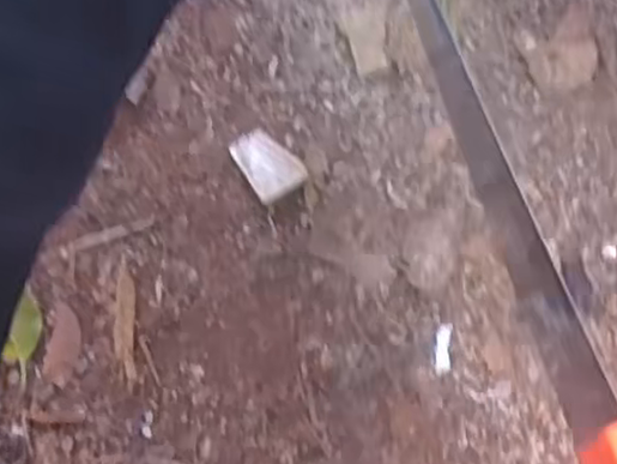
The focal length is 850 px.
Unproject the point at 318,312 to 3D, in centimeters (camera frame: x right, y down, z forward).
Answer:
(0.5, 4.0, 42.5)

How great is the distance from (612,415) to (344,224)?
16.1cm

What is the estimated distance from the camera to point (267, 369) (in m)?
0.424

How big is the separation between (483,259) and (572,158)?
0.221ft

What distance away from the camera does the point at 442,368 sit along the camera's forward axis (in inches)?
16.70

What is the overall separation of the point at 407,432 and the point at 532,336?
0.078 metres

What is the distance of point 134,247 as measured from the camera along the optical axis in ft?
1.411

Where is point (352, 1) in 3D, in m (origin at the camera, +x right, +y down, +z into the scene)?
(0.023, -0.118, 0.439)

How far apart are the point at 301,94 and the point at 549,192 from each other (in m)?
0.134

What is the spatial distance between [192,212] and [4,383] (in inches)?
5.03

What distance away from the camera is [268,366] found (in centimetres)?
42.5

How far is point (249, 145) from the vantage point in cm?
43.0

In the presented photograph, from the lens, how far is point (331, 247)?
1.394 feet

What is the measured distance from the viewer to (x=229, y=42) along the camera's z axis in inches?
17.29

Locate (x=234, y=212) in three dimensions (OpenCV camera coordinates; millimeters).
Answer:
(-38, -10, 432)

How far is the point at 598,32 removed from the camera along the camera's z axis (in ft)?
1.425

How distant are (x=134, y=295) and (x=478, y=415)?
183 millimetres

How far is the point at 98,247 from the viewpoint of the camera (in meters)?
0.431
